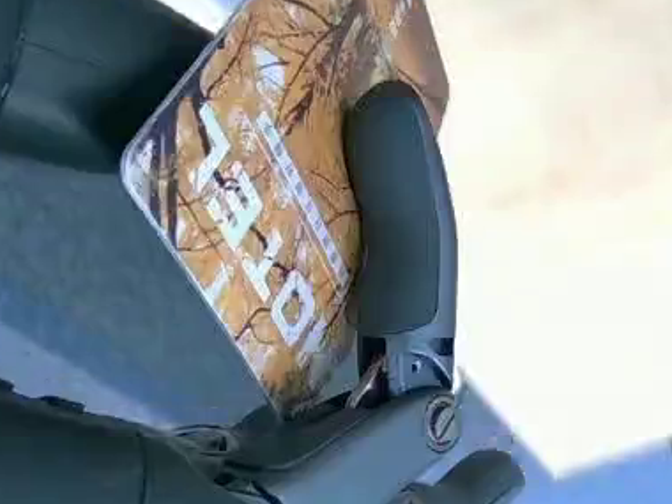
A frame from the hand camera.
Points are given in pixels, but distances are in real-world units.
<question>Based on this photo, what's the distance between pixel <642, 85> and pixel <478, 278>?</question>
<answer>approx 12.0 cm</answer>
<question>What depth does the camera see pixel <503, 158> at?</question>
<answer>It's 30.5 cm away.</answer>
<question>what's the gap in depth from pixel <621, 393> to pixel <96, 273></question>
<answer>94.3 cm behind.</answer>
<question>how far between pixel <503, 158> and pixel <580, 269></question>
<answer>Straight line: 9.2 cm.</answer>
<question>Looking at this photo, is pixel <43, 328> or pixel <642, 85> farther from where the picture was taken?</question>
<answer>Pixel <43, 328>.</answer>
